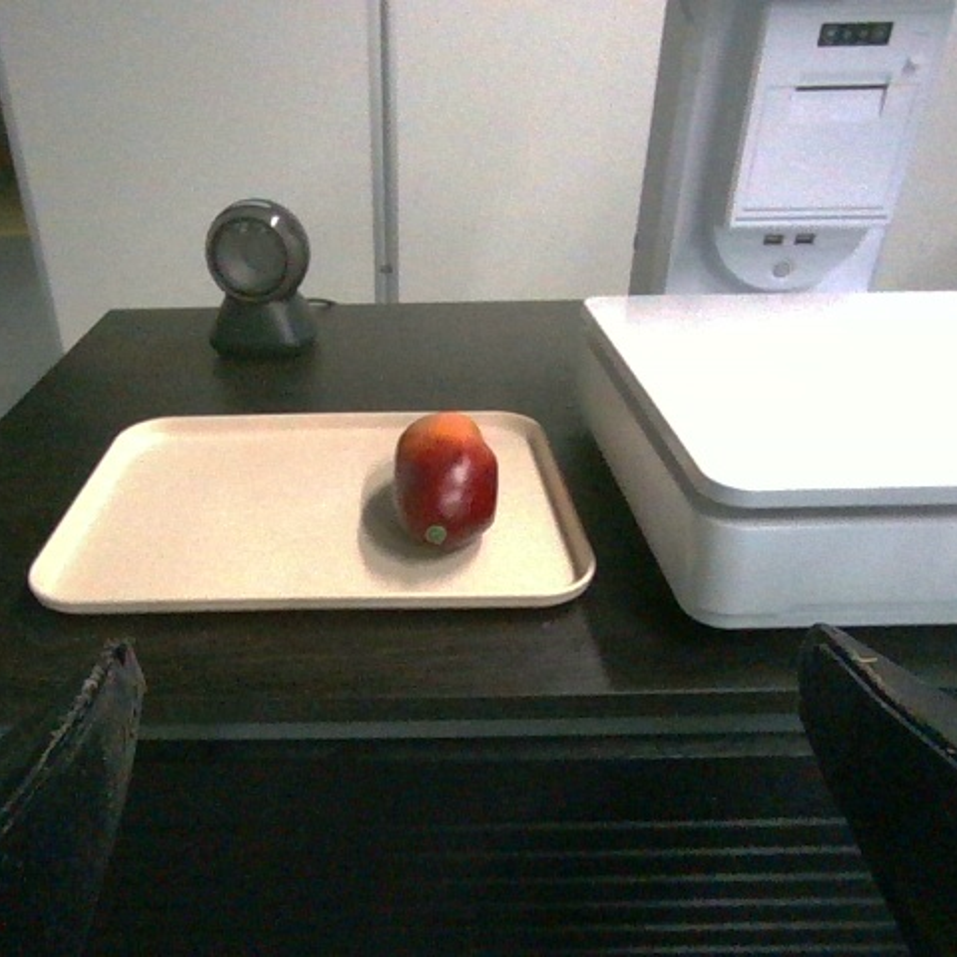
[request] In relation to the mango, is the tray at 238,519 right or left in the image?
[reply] Left.
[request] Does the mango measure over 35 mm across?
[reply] Yep.
